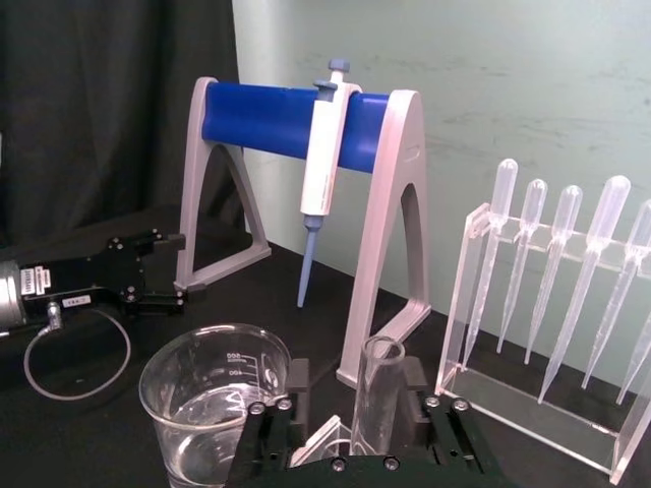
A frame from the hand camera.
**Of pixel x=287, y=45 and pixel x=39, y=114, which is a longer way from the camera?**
Pixel x=287, y=45.

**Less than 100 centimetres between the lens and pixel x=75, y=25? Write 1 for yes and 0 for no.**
1

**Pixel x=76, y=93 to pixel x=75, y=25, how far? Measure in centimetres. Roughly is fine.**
11 centimetres.

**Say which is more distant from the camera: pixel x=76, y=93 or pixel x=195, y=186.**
Pixel x=76, y=93.

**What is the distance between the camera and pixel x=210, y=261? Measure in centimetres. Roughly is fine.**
65 centimetres.

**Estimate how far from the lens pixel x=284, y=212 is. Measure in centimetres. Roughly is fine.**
109 centimetres.

